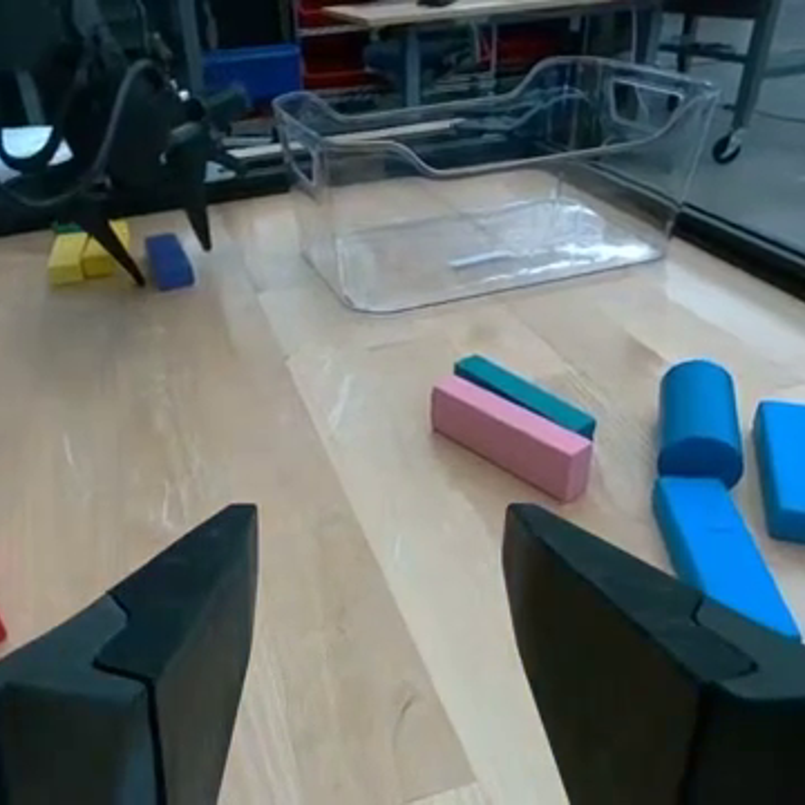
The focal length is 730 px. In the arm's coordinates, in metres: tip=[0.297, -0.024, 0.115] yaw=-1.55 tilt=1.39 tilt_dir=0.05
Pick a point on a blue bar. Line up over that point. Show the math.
Blue bar: pixel (803, 479)
Where the gripper would land: below the picture
Error right in the picture ≈ 0.160 m
Error up in the picture ≈ 0.135 m
Picture right, in the arm's axes = (cos(yaw), sin(yaw)) = (cos(-1.55), sin(-1.55)) = (0.021, -1.000)
Picture up, in the arm's axes = (-sin(yaw), cos(yaw)) = (1.000, 0.021)
Move = error right × picture right + error up × picture up = 0.160 × (0.021, -1.000) + 0.135 × (1.000, 0.021) = (0.138, -0.157) m
New position = tip + move = (0.297, -0.024) + (0.138, -0.157) = (0.435, -0.181) m
Distance to move = √(0.138² + (-0.157)²) = 0.209 m
Already lined up (within 0.02 m)? 0.209 ≥ 0.02, so no
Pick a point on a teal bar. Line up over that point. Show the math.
Teal bar: pixel (475, 367)
Where the gripper would land: below the picture
Error right in the picture ≈ 0.050 m
Error up in the picture ≈ 0.215 m
Picture right, in the arm's axes = (cos(yaw), sin(yaw)) = (cos(-1.55), sin(-1.55)) = (0.021, -1.000)
Picture up, in the arm's axes = (-sin(yaw), cos(yaw)) = (1.000, 0.021)
Move = error right × picture right + error up × picture up = 0.050 × (0.021, -1.000) + 0.215 × (1.000, 0.021) = (0.216, -0.045) m
New position = tip + move = (0.297, -0.024) + (0.216, -0.045) = (0.513, -0.069) m
Distance to move = √(0.216² + (-0.045)²) = 0.221 m
Already lined up (within 0.02 m)? 0.221 ≥ 0.02, so no
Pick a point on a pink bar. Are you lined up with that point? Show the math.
Pink bar: pixel (528, 446)
Where the gripper would land: below the picture
Error right in the picture ≈ 0.063 m
Error up in the picture ≈ 0.163 m
Picture right, in the arm's axes = (cos(yaw), sin(yaw)) = (cos(-1.55), sin(-1.55)) = (0.021, -1.000)
Picture up, in the arm's axes = (-sin(yaw), cos(yaw)) = (1.000, 0.021)
Move = error right × picture right + error up × picture up = 0.063 × (0.021, -1.000) + 0.163 × (1.000, 0.021) = (0.164, -0.060) m
New position = tip + move = (0.297, -0.024) + (0.164, -0.060) = (0.461, -0.084) m
Distance to move = √(0.164² + (-0.060)²) = 0.175 m
Lined up (within 0.02 m)? 0.175 ≥ 0.02, so no
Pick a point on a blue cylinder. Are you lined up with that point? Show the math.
Blue cylinder: pixel (698, 432)
Where the gripper would land: below the picture
Error right in the picture ≈ 0.125 m
Error up in the picture ≈ 0.150 m
Picture right, in the arm's axes = (cos(yaw), sin(yaw)) = (cos(-1.55), sin(-1.55)) = (0.021, -1.000)
Picture up, in the arm's axes = (-sin(yaw), cos(yaw)) = (1.000, 0.021)
Move = error right × picture right + error up × picture up = 0.125 × (0.021, -1.000) + 0.150 × (1.000, 0.021) = (0.153, -0.122) m
New position = tip + move = (0.297, -0.024) + (0.153, -0.122) = (0.450, -0.146) m
Distance to move = √(0.153² + (-0.122)²) = 0.196 m
Lined up (within 0.02 m)? 0.196 ≥ 0.02, so no
